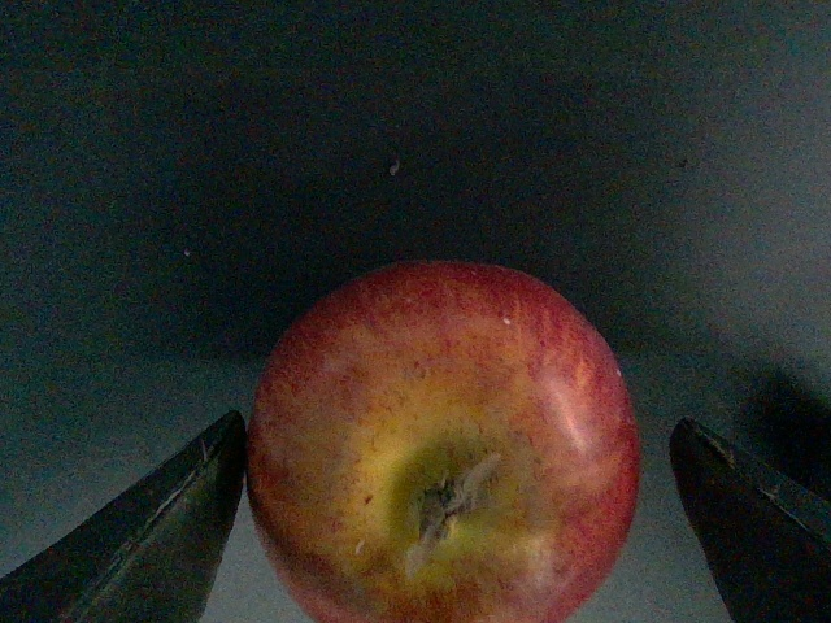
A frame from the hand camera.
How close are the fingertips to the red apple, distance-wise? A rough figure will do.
1 inch, roughly.

